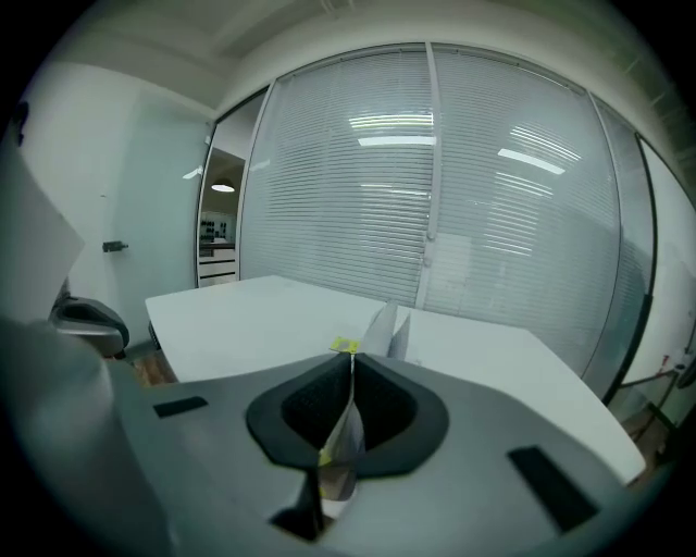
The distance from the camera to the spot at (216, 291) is 51.1 cm.
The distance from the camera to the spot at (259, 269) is 90.6 cm.
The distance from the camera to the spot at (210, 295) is 46.5 cm.
